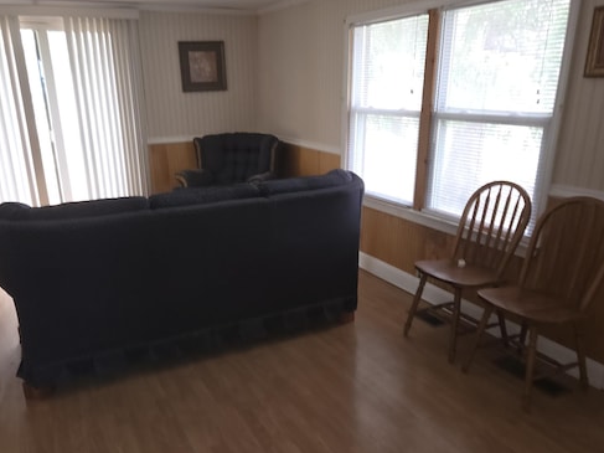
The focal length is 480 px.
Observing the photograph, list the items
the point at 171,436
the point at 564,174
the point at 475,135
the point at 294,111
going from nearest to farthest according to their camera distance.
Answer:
the point at 171,436, the point at 564,174, the point at 475,135, the point at 294,111

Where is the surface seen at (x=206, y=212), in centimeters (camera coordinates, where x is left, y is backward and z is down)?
(52, -258, -7)

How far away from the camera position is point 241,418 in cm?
231

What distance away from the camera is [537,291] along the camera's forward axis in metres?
2.66

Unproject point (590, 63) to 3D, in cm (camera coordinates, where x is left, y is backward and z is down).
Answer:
(-138, -240, -77)

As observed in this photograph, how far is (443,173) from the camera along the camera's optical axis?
3.40m

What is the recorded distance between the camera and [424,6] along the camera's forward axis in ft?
10.8

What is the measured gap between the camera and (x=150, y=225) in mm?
2442

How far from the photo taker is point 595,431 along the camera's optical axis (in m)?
2.24

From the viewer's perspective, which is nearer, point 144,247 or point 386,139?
point 144,247

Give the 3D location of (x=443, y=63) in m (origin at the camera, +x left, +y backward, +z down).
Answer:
(-0.93, -3.27, -1.07)

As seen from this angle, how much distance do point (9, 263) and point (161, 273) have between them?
2.37 feet

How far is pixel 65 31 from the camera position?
4.70 meters

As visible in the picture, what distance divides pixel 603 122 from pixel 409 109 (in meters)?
1.42

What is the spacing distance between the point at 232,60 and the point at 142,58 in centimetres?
103

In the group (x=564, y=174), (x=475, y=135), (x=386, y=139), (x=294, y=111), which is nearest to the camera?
(x=564, y=174)

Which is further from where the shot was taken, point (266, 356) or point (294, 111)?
point (294, 111)

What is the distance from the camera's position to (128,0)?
15.4 ft

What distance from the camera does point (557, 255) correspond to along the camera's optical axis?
266 centimetres

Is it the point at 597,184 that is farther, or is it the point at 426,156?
the point at 426,156

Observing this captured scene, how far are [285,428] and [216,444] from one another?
335 millimetres

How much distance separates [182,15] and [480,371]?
15.0ft

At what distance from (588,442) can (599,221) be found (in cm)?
106
